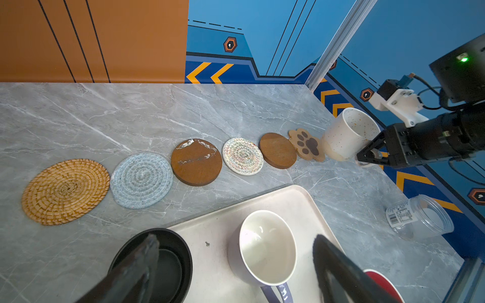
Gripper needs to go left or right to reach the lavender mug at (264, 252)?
Easy: right.
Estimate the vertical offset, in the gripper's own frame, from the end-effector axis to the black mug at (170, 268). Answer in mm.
The TCP, moving up or down in the gripper's frame to center on the black mug at (170, 268), needs to go 176 mm down.
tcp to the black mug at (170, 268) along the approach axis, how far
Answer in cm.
Around 9.3 cm to go.
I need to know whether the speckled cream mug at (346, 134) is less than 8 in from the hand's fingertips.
no
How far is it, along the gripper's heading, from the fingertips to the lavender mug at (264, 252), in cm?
13.1 cm forward.
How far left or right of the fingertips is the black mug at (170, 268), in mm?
It comes to 96 mm to the left.
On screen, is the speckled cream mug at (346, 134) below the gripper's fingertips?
No.
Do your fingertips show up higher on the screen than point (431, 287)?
Yes.
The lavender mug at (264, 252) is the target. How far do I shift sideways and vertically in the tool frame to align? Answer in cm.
You'd move 5.3 cm to the right and 20.2 cm down.
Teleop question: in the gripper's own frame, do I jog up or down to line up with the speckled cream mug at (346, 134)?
The gripper should go down.
